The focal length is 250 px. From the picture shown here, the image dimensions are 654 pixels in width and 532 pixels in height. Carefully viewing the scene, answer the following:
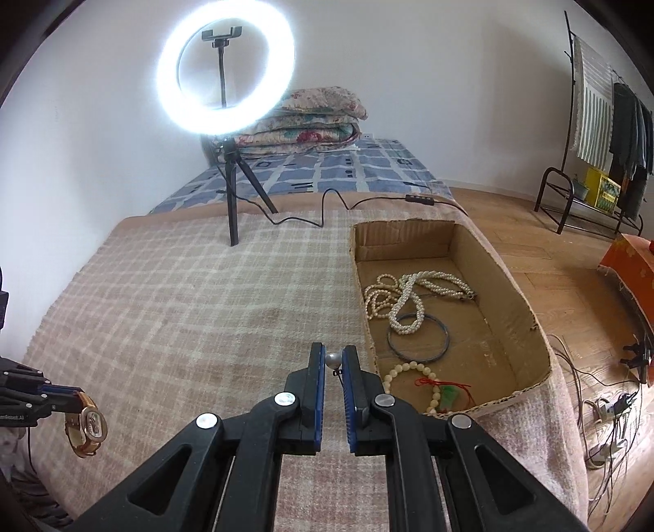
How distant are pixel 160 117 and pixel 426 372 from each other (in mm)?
1145

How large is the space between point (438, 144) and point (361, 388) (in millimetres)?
1788

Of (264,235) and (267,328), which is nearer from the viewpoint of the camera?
(267,328)

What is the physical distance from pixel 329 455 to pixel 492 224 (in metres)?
1.421

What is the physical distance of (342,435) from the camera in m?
0.195

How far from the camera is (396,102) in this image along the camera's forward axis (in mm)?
1243

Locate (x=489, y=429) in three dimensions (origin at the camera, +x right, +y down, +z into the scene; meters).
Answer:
(0.156, 0.141, 0.178)

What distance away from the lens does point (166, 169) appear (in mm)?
779

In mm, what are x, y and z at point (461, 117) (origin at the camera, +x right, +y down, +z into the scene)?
(878, -1109, 1230)

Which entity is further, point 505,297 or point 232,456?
point 505,297

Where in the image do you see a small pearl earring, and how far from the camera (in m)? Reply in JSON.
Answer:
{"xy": [332, 361], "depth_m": 0.118}

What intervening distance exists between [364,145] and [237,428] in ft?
4.585

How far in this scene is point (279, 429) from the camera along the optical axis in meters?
0.068

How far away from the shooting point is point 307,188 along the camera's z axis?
2.243 feet

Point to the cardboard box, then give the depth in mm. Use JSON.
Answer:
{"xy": [527, 327], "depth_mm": 200}

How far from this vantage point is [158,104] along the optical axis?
24.19 inches

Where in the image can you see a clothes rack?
[569,102]

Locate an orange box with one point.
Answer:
[630,262]

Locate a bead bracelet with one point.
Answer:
(435, 393)

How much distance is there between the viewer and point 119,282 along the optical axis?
0.376m

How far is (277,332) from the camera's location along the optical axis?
0.285 metres

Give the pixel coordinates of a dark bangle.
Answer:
(419, 339)

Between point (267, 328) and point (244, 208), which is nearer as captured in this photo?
point (267, 328)
